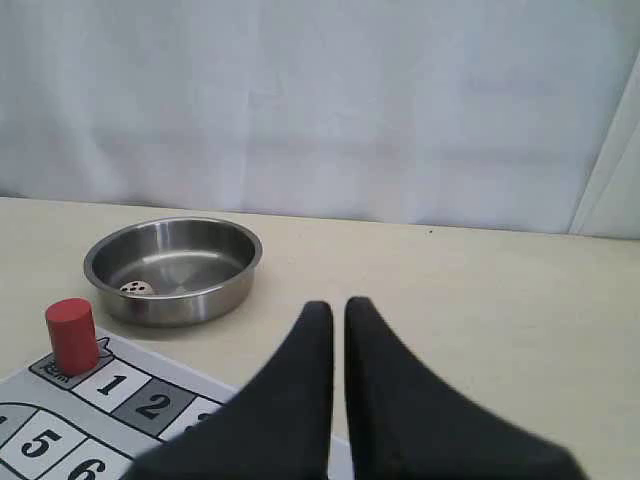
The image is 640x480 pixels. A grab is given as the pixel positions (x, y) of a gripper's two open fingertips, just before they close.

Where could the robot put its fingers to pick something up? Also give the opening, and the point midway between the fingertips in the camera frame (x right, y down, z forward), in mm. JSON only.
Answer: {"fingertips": [[36, 348], [109, 329]], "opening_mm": 55, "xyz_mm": [-205, 100, 417]}

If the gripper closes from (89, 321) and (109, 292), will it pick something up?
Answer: No

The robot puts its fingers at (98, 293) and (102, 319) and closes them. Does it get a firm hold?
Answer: No

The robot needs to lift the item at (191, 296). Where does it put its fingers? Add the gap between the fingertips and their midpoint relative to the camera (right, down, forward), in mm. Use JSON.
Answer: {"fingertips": [[76, 288], [117, 283]], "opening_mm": 39, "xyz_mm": [-229, 68, 511]}

